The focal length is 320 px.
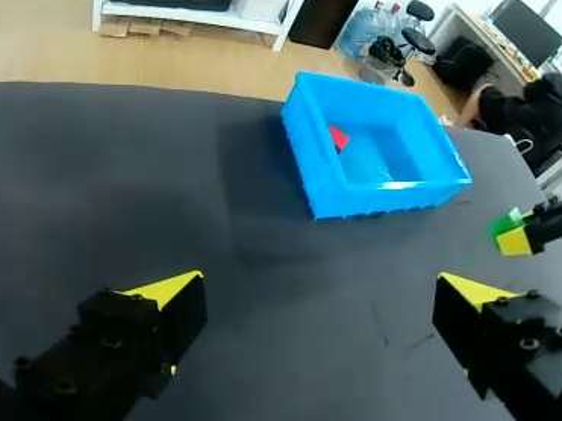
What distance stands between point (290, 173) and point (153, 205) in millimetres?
158

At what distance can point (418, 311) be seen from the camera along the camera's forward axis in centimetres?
32.7

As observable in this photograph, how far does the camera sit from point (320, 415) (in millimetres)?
235

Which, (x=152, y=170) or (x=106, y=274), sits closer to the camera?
(x=106, y=274)

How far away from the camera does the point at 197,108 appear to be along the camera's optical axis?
0.361 m

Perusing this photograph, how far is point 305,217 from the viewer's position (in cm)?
34.0

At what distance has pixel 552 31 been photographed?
1463 mm

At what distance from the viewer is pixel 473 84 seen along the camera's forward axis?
8.224 ft

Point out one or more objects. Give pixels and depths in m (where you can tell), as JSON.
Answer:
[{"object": "red cube", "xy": [340, 140]}, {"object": "green cube", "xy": [505, 227], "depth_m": 0.239}, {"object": "blue plastic box", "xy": [405, 185], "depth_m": 0.313}]

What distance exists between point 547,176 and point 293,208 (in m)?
2.424

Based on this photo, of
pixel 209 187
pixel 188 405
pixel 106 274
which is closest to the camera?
pixel 188 405

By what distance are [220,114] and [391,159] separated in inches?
9.87

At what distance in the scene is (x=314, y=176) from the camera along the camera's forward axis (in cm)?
33.5

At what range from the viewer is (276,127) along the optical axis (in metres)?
0.392

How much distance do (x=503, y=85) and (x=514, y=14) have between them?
2.540 ft

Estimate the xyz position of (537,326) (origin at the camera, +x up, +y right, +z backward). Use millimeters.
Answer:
(-31, 59, -54)

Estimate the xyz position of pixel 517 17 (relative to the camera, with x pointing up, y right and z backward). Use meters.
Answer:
(1.452, 1.828, -1.625)

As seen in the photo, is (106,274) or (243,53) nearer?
(106,274)
